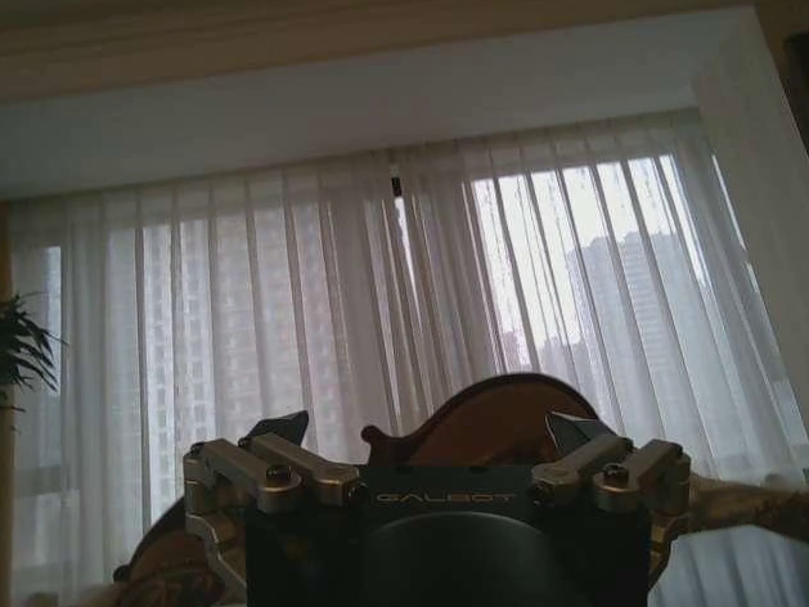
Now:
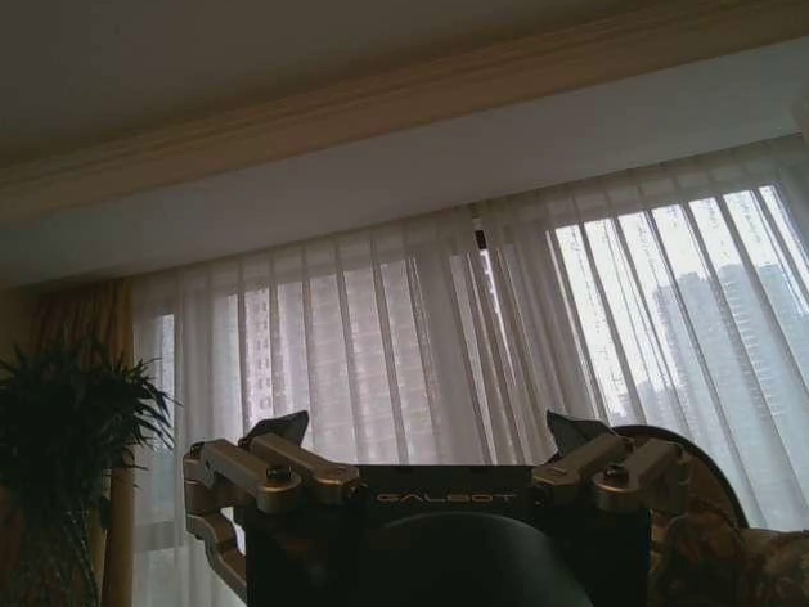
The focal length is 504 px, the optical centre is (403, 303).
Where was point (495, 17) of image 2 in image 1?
out of view
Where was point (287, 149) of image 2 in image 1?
[187, 71]
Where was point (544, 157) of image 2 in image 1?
[462, 107]
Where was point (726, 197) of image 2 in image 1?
[630, 162]
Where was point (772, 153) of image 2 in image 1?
[674, 125]
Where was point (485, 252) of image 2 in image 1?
[400, 201]
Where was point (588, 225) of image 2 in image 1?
[502, 180]
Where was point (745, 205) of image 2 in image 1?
[646, 171]
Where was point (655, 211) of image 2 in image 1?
[565, 171]
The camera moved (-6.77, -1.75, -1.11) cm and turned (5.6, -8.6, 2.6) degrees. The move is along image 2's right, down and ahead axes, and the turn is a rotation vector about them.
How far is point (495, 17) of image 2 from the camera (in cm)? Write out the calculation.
Match in image 1: out of view, so can't triangulate
Estimated depth ≈ 171.4 cm
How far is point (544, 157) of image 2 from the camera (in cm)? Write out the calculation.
Match in image 1: (462, 107)
Lens distortion: small
Without the rotation = (462, 107) rotated by (-5.6, 8.6, -2.6) degrees = (529, 153)
Shift in x = 529 - 544 = -15 px
Pixels from centre = 529 - 403 = 126 px
Depth = (focal length * move right - pixels from centre * move ahead) / shift = (504 * (-6.77) - 126 * (-1.11)) / (-15) = (-3412.08 - (-139.86)) / (-15) = -3272.22 / (-15) = 218.1 cm
